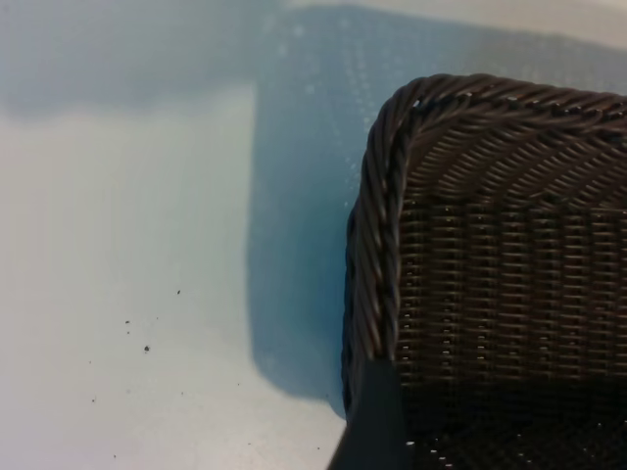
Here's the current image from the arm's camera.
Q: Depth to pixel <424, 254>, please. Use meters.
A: 0.298
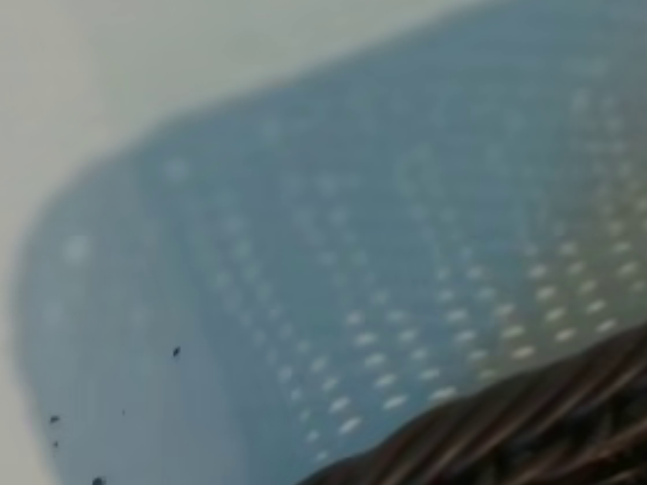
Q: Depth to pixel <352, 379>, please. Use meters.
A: 0.262
